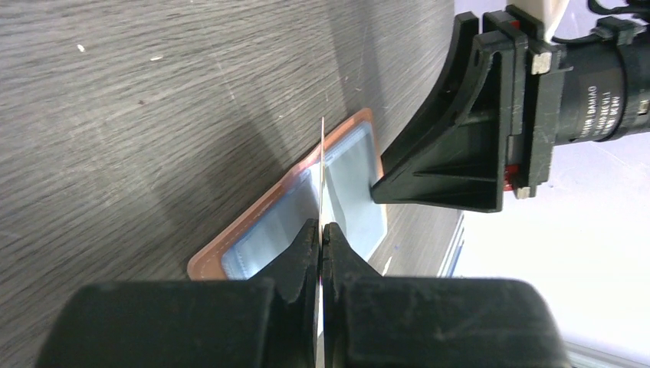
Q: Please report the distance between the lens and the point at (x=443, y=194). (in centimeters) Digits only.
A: 21.5
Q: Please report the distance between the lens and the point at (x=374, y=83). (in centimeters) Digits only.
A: 24.4
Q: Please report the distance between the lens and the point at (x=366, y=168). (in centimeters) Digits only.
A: 22.2
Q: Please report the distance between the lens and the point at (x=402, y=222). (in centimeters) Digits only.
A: 32.8
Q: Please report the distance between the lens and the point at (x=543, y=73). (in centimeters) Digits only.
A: 14.8
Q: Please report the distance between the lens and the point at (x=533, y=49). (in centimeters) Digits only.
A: 14.6
